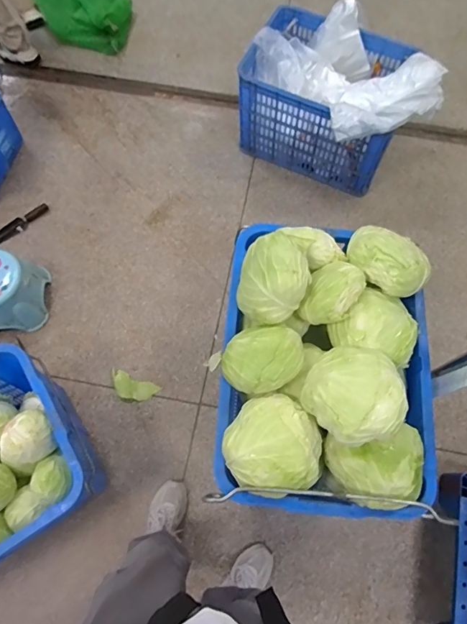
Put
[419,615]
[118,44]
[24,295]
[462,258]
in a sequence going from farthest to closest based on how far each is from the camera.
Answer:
[118,44], [462,258], [24,295], [419,615]

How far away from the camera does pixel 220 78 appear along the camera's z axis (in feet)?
6.513

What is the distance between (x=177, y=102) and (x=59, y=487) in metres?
1.647

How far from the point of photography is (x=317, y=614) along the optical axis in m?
1.148

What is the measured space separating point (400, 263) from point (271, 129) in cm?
98.0

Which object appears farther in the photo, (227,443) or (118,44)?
(118,44)

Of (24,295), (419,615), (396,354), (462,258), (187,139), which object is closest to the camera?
(396,354)

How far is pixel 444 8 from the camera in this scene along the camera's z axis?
6.994ft

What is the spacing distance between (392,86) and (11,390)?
1.605 meters

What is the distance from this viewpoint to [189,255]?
163.2 centimetres

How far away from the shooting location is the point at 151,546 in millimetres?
808

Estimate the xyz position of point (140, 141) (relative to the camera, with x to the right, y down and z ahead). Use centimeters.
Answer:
(-39.5, -72.4, 181.9)

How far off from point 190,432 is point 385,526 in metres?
0.662

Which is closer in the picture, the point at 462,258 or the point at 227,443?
the point at 227,443

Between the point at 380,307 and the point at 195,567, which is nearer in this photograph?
the point at 380,307

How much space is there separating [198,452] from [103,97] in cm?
161.1

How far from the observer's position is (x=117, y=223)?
1.676 metres

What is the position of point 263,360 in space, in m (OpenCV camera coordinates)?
(0.061, 0.099, 0.831)

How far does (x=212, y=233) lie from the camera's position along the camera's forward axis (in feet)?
5.449

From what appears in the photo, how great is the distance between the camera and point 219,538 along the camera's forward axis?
123.9 cm

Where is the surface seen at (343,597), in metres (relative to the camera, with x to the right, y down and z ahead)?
(0.319, 0.829, 1.164)

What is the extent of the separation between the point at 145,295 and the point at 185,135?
2.523ft

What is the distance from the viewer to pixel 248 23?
1994 mm
